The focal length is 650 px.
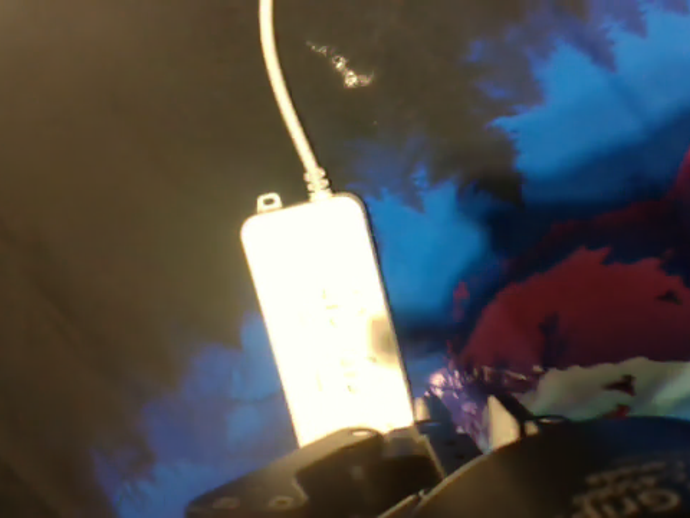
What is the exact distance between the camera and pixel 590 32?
0.36 metres

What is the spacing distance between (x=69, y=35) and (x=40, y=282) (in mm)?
153

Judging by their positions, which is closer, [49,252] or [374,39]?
[374,39]

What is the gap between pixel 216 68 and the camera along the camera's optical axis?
1.252 feet

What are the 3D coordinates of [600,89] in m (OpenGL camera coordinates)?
(0.143, 0.095, -0.363)

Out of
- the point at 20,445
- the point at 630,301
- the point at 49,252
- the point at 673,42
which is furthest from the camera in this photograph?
the point at 20,445

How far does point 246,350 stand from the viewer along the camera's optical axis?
0.41 metres

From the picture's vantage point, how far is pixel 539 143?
1.222 ft

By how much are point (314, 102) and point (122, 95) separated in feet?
0.38

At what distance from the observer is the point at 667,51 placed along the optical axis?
1.167ft

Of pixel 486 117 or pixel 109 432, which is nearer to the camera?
pixel 486 117

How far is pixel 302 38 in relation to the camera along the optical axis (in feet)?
1.23

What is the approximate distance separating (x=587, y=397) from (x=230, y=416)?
226 millimetres

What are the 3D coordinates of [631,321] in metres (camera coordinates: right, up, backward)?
(0.172, -0.038, -0.388)

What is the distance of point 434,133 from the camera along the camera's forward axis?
377 millimetres

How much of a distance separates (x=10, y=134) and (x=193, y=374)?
18.4cm

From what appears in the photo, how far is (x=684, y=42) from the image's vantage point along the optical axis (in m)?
0.35

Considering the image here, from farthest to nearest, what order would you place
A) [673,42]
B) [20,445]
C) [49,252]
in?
[20,445]
[49,252]
[673,42]

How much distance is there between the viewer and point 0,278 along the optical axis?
0.42 meters

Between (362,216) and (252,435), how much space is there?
0.17 metres

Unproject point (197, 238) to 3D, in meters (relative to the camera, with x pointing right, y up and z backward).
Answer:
(-0.091, 0.013, -0.403)

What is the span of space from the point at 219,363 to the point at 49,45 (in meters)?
0.22

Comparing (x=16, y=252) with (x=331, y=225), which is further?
(x=16, y=252)
